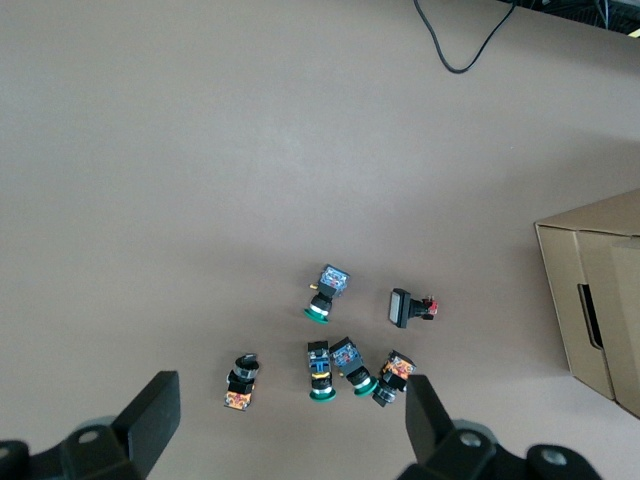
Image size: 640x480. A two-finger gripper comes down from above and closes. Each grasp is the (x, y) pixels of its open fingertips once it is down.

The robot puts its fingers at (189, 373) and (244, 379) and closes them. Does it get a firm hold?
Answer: No

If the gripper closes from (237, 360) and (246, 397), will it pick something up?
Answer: No

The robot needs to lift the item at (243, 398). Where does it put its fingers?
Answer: [[222, 374], [261, 383]]

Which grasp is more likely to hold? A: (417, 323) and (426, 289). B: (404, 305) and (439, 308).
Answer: A

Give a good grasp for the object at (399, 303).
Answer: [[396, 277], [422, 330]]

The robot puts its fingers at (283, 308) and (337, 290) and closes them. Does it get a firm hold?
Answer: No

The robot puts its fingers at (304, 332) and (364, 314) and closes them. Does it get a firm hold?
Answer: No

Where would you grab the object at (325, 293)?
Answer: [[297, 301], [357, 282]]

